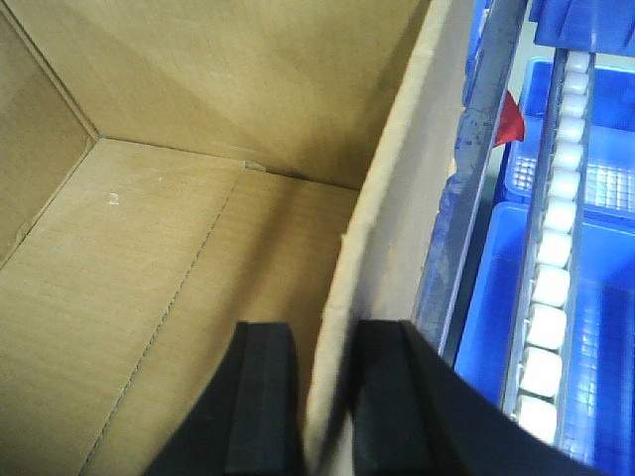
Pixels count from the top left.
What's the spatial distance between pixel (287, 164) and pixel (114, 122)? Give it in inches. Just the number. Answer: 6.0
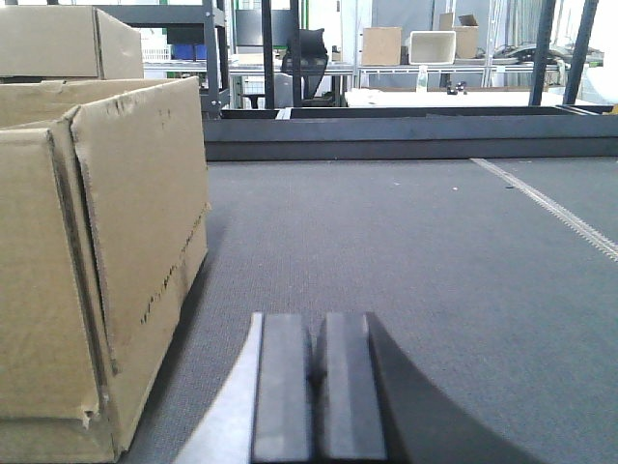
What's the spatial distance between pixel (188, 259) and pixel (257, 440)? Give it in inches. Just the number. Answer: 15.5
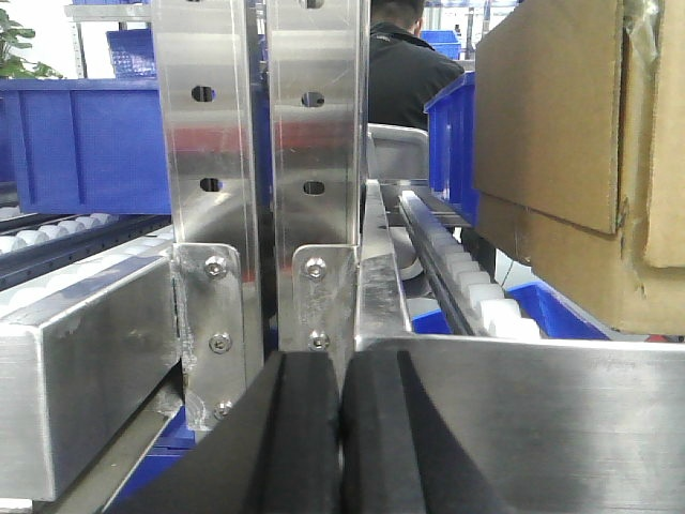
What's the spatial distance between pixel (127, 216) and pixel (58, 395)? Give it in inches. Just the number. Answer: 29.1
